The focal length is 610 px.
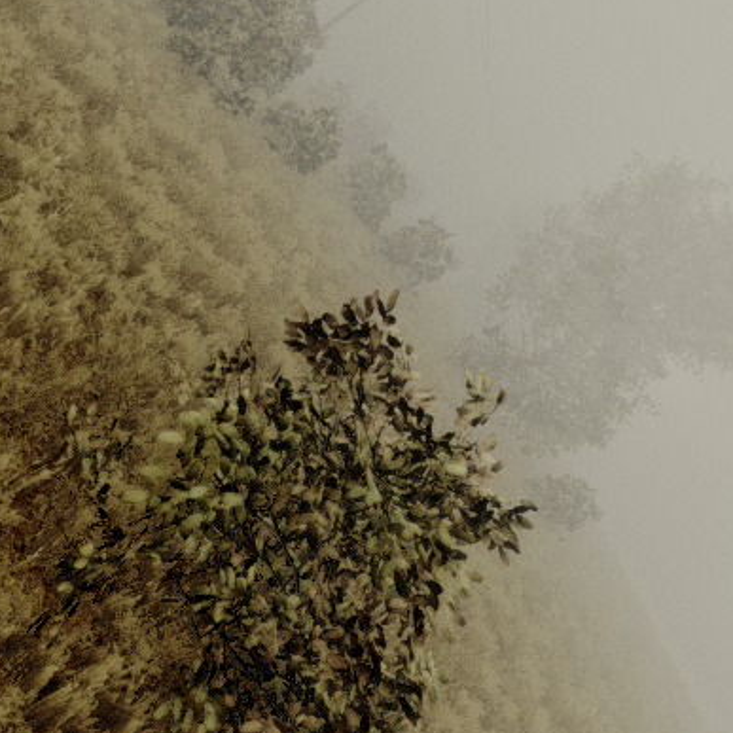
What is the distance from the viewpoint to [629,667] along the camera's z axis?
22.3 meters

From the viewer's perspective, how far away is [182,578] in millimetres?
4703

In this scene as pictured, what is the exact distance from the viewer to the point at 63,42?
7370 mm

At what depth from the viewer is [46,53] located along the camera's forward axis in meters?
7.37

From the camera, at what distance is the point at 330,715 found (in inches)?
141

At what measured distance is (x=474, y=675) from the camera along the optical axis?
8921 mm

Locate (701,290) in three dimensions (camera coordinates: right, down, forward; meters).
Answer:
(13.37, -3.16, 24.17)

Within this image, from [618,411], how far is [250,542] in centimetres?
2297

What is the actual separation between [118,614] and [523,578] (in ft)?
39.3

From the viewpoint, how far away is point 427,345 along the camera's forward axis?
21.6 m

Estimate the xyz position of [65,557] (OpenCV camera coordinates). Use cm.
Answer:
(-187, 116, 387)

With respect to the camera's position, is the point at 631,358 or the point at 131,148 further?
the point at 631,358

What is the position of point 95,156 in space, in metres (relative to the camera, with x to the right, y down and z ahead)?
(-3.31, -2.60, 7.13)

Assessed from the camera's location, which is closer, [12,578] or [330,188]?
[12,578]

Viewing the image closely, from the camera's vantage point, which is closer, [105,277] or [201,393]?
[201,393]

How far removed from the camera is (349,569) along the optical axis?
4.40 meters

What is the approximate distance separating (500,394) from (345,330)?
4.27 ft

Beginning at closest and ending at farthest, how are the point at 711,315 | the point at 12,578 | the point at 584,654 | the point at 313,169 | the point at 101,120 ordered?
1. the point at 12,578
2. the point at 101,120
3. the point at 584,654
4. the point at 313,169
5. the point at 711,315

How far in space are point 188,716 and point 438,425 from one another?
11.6 metres

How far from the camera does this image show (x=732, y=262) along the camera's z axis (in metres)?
23.7

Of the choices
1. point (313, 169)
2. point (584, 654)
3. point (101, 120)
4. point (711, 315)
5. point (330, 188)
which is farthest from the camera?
point (711, 315)

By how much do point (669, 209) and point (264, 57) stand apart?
65.8 ft
